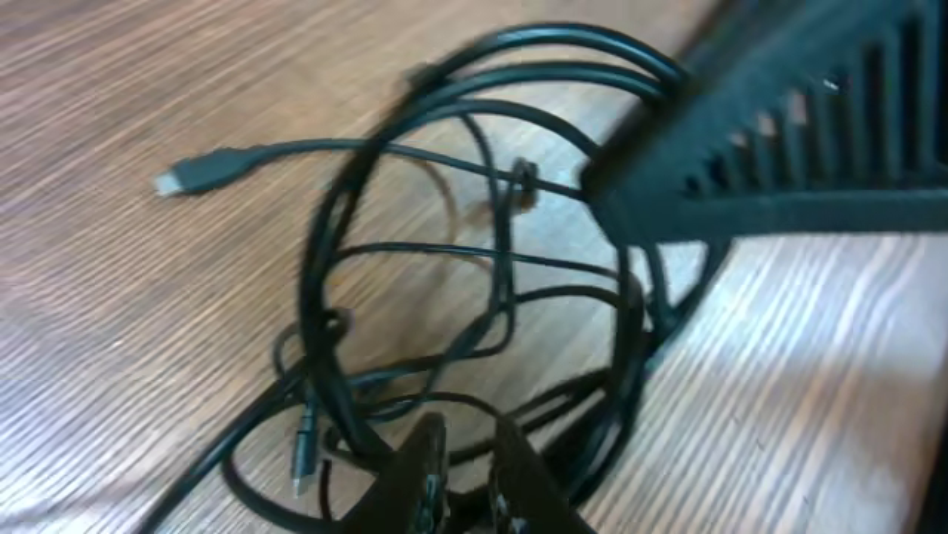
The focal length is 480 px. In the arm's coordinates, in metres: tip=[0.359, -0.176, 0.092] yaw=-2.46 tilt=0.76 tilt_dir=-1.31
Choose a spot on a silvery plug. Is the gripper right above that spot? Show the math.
Silvery plug: pixel (187, 180)
Where the gripper would land: (376, 407)
Error right in the image ≈ -0.075 m
Error up in the image ≈ 0.082 m
Image right, in the arm's axes = (cos(yaw), sin(yaw)) = (cos(-2.46), sin(-2.46)) = (-0.777, -0.630)
Image up, in the arm's axes = (-sin(yaw), cos(yaw)) = (0.630, -0.777)
Move = error right × image right + error up × image up = -0.075 × (-0.777, -0.630) + 0.082 × (0.630, -0.777) = (0.110, -0.016) m
Goal = tip + move = (0.359, -0.176) + (0.110, -0.016) = (0.469, -0.192) m
Distance to move = √(0.110² + (-0.016)²) = 0.111 m
Lined up (within 0.02 m)? 0.111 ≥ 0.02, so no
